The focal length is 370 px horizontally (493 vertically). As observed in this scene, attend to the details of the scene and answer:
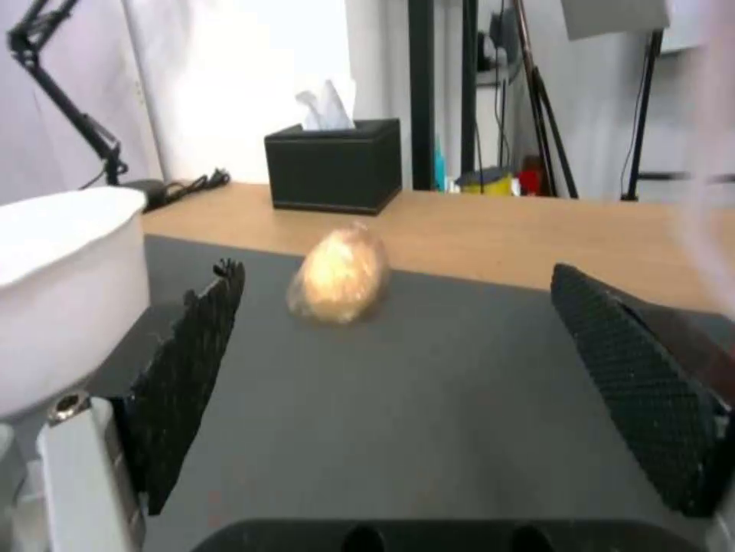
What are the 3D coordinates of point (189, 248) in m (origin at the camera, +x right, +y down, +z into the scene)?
(-0.267, -0.030, 0.559)

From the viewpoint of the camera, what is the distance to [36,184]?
828 millimetres

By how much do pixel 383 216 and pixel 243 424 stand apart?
353 millimetres

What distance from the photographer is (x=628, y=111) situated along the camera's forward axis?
2.277 meters

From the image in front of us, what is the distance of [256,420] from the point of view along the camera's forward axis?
284 mm

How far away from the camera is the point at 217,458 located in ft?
0.856

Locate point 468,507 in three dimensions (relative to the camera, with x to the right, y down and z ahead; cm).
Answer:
(5.9, 10.2, 21.6)

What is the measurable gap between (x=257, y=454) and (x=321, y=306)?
0.391ft

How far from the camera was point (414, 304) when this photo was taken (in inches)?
15.05

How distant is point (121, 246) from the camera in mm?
332

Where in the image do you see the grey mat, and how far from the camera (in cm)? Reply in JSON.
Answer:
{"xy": [429, 415], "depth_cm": 27.2}

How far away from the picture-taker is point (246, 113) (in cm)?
78.8

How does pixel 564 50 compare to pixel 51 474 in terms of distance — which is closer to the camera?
pixel 51 474

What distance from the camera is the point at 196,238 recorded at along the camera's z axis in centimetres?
59.1

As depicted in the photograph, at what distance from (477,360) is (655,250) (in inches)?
10.65

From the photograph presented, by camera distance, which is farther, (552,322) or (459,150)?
(459,150)

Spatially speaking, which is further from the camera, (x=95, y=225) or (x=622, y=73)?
(x=622, y=73)

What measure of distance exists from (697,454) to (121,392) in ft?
0.369
